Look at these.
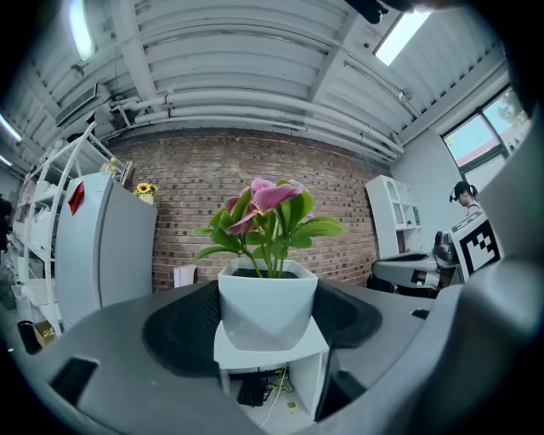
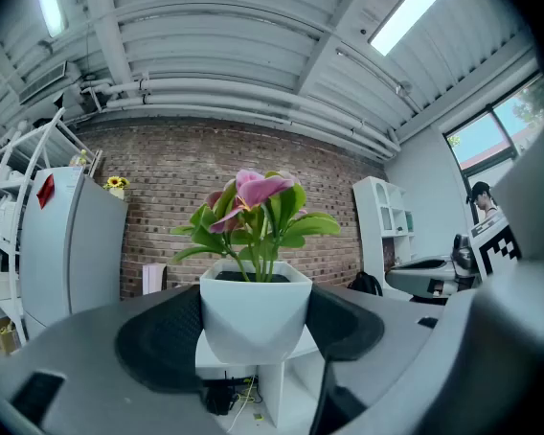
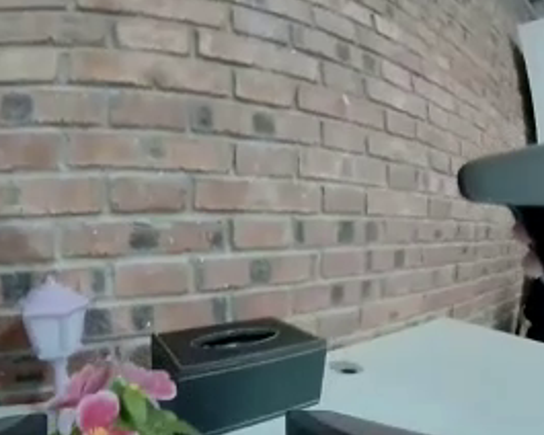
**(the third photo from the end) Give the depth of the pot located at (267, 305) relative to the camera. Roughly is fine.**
7 cm

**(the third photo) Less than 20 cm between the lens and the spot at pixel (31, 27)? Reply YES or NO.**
NO

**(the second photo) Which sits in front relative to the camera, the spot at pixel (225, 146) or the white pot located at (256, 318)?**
The white pot located at (256, 318)

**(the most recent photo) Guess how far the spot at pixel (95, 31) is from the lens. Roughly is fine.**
36 cm

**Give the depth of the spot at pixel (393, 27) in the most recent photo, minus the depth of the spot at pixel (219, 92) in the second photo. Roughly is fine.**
-36 cm

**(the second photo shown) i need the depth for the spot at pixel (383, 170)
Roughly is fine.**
244 cm

